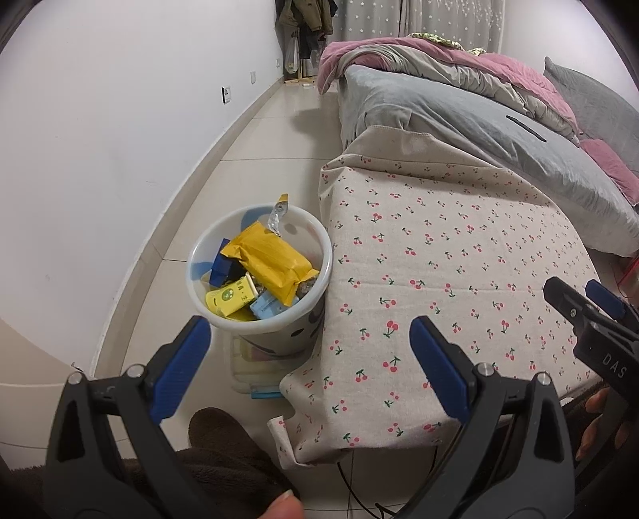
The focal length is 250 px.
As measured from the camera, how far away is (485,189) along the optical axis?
37.4 centimetres

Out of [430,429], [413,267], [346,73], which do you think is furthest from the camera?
[346,73]

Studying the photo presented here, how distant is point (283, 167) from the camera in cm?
96.8

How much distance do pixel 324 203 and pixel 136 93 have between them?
604mm

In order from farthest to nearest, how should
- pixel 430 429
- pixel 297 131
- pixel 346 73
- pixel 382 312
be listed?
pixel 297 131
pixel 346 73
pixel 382 312
pixel 430 429

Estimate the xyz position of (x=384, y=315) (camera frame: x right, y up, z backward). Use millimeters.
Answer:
(73, -62, -226)

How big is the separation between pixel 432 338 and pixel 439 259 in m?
0.22

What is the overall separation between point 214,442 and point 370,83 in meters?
0.76

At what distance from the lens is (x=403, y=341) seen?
0.21 meters

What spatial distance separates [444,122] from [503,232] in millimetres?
207

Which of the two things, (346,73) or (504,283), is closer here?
(504,283)

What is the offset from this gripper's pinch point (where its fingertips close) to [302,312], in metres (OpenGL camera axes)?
(-0.007, -0.026, -0.110)

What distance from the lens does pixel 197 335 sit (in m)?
0.09

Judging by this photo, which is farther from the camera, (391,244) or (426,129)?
(426,129)

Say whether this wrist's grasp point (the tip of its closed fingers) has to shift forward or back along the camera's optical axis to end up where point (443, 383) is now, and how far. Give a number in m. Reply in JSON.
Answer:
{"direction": "back", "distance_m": 0.062}

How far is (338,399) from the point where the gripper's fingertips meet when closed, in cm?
10.4

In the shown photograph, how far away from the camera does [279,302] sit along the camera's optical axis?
263 millimetres

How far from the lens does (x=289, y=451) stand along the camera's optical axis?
0.602 feet

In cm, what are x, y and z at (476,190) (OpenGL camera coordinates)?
(30.9, 11.3, -36.8)

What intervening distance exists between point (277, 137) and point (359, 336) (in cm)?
119.0

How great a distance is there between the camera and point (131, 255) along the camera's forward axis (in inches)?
21.10

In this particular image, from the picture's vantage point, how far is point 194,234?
2.398 ft

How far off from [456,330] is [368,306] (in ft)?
0.33

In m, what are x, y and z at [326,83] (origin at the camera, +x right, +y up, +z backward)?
(0.083, 0.845, -1.025)

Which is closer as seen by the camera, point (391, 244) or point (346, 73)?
point (391, 244)

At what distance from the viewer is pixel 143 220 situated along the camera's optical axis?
578mm

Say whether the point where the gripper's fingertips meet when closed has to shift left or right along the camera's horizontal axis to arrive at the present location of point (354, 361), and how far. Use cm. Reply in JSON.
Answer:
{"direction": "right", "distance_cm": 4.0}
